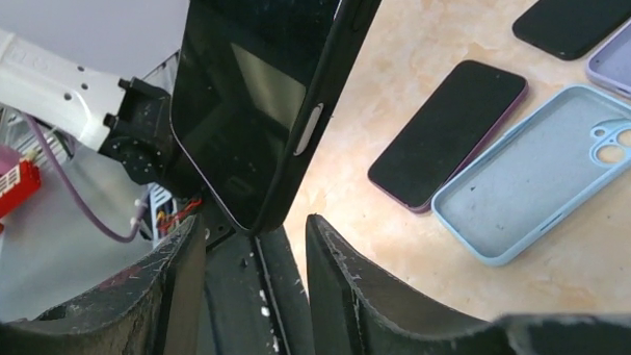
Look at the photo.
Q: Which one is more distant from the lens: the pale blue case located at (539, 173) or the phone located at (477, 96)?
A: the phone
Q: how long is the pale blue case located at (539, 173) actually, not in the image
(in m)
A: 0.153 meters
Q: How long would the phone located at (477, 96) be if I held it up to a ruler? (in m)
A: 0.146 meters
